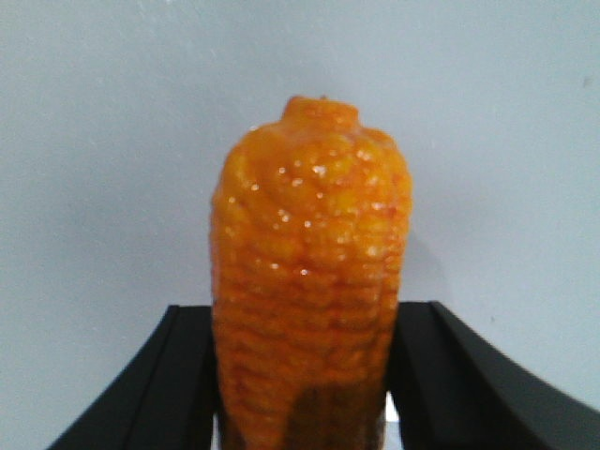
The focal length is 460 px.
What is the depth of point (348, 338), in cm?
9.2
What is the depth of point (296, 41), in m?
0.17
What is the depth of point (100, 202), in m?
0.17
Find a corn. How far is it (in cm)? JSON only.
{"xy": [311, 199], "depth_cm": 8.6}
